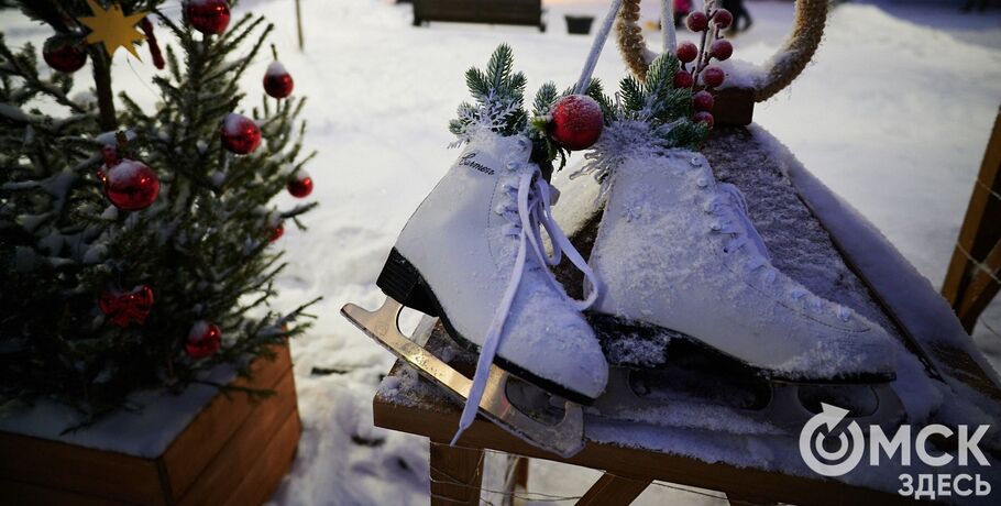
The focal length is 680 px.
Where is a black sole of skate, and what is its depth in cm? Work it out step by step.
Position in the image: (733, 377)
Edges: (598, 340), (904, 415)
Apparent span = sqrt((904 - 598)^2 + (415 - 340)^2) = 315 px
Actual span ≈ 25.9 cm
Depth = focal length * actual span / apparent span = 680 * 25.9 / 315 = 55.9 cm
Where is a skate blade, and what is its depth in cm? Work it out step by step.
Position in the image: (460, 385)
Edges: (341, 308), (581, 449)
Apparent span = sqrt((581 - 341)^2 + (449 - 308)^2) = 278 px
Actual span ≈ 22.6 cm
Depth = focal length * actual span / apparent span = 680 * 22.6 / 278 = 55.3 cm
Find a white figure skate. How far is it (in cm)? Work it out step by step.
Position in the image: (494, 290)
Edges: (452, 167), (545, 447)
Apparent span = sqrt((545 - 452)^2 + (447 - 167)^2) = 295 px
Actual span ≈ 24.5 cm
Depth = focal length * actual span / apparent span = 680 * 24.5 / 295 = 56.5 cm
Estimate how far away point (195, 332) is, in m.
0.828
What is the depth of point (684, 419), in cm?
56.2
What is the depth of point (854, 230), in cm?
82.4
